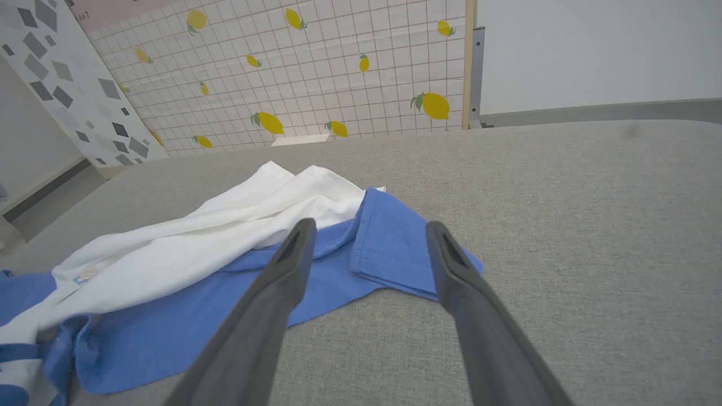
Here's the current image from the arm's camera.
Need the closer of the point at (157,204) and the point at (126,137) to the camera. the point at (157,204)
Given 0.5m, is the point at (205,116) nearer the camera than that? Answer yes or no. no
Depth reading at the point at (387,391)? about 0.168m
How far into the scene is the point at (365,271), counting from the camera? about 0.211m
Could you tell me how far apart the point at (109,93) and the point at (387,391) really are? about 1.459m
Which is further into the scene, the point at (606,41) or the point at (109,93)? the point at (109,93)
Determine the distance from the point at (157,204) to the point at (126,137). about 1.149m
